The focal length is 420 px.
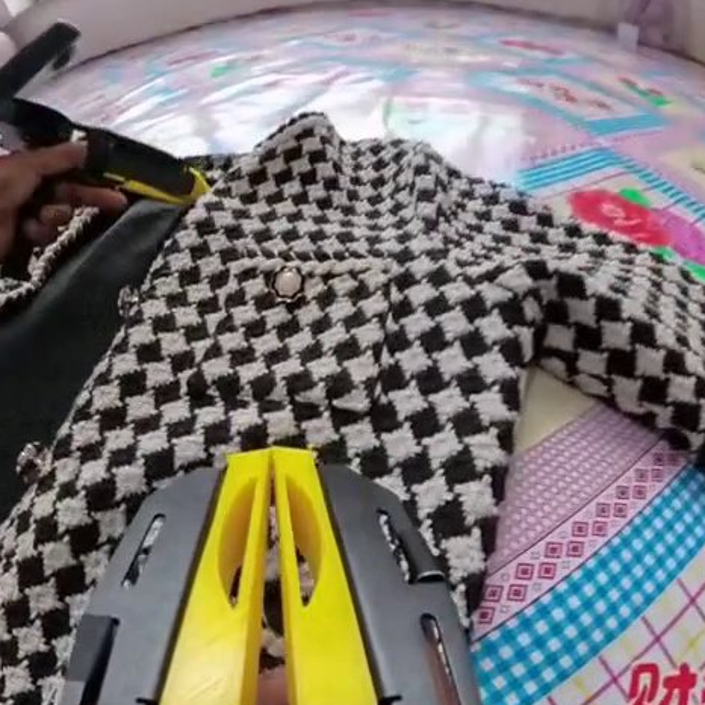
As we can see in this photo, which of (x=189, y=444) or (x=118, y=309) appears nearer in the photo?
(x=189, y=444)

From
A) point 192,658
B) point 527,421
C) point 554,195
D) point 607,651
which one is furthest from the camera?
point 554,195

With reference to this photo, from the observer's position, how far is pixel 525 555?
169mm

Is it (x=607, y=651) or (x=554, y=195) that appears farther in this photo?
(x=554, y=195)

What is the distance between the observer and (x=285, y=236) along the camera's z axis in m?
0.303

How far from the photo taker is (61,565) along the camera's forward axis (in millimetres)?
157

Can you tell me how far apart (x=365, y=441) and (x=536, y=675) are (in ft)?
0.424

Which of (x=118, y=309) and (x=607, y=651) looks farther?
(x=118, y=309)

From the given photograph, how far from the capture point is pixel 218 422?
205 mm

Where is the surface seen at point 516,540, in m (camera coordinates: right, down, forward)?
(0.077, 0.080, 0.174)

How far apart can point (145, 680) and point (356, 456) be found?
0.485 feet

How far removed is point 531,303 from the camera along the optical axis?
23.0 cm

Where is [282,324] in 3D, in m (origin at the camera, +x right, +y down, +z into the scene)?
(-0.040, -0.017, 0.247)

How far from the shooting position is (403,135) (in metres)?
0.461

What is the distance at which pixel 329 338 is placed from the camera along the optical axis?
237 millimetres

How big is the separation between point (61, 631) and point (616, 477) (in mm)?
290

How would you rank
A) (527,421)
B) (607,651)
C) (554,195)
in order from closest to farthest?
(607,651) < (527,421) < (554,195)

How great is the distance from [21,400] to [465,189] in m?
0.369

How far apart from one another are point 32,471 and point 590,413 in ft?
1.032

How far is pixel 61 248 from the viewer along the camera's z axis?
365 mm

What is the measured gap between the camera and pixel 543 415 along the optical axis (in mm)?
218

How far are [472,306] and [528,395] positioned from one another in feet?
0.185

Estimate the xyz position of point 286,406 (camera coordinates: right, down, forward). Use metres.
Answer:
(-0.033, 0.026, 0.210)
